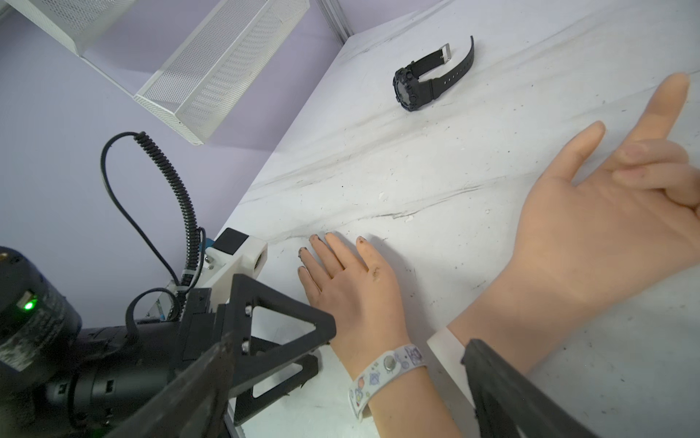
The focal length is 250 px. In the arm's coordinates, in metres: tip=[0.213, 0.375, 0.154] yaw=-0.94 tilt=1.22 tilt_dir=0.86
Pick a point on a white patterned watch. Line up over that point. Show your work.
White patterned watch: at (402, 359)
Spot straight below the gripper: (428, 386)
Error right in the picture ~ -0.013 m
Error up in the picture ~ 0.014 m
Picture right, in the arm's axes = (cos(yaw), sin(yaw)) = (cos(-0.94), sin(-0.94)) = (0.590, -0.808)
Picture up, in the arm's axes = (-sin(yaw), cos(yaw)) = (0.808, 0.590)
Move = error right * picture right + error up * picture up = -0.013 * (0.590, -0.808) + 0.014 * (0.808, 0.590) = (0.004, 0.019) m
New position = tip + move = (0.213, 0.375) + (0.004, 0.019) = (0.217, 0.394) m
Length of the move = sqrt(0.004**2 + 0.019**2) = 0.019 m
Lined up before moving (within 0.02 m)? 0.019 < 0.02, so yes
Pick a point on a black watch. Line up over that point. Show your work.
Black watch: at (416, 93)
Spot straight below the gripper: (428, 386)
Error right in the picture ~ 0.051 m, ignoring height (the point only appears left of the landing spot because of the viewpoint)
Error up in the picture ~ 0.307 m
Picture right, in the arm's axes = (cos(yaw), sin(yaw)) = (cos(-0.94), sin(-0.94)) = (0.590, -0.808)
Picture up, in the arm's axes = (-sin(yaw), cos(yaw)) = (0.808, 0.590)
Move = error right * picture right + error up * picture up = 0.051 * (0.590, -0.808) + 0.307 * (0.808, 0.590) = (0.278, 0.140) m
New position = tip + move = (0.213, 0.375) + (0.278, 0.140) = (0.491, 0.515) m
Length of the move = sqrt(0.278**2 + 0.140**2) = 0.311 m
Lined up before moving (within 0.02 m)? 0.311 >= 0.02, so no
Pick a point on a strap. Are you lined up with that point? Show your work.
Strap: at (443, 83)
Spot straight below the gripper: (428, 386)
Error right in the picture ~ 0.085 m
Error up in the picture ~ 0.315 m
Picture right, in the arm's axes = (cos(yaw), sin(yaw)) = (cos(-0.94), sin(-0.94)) = (0.590, -0.808)
Picture up, in the arm's axes = (-sin(yaw), cos(yaw)) = (0.808, 0.590)
Move = error right * picture right + error up * picture up = 0.085 * (0.590, -0.808) + 0.315 * (0.808, 0.590) = (0.305, 0.117) m
New position = tip + move = (0.213, 0.375) + (0.305, 0.117) = (0.518, 0.492) m
Length of the move = sqrt(0.305**2 + 0.117**2) = 0.327 m
Lined up (within 0.02 m)? 0.327 >= 0.02, so no
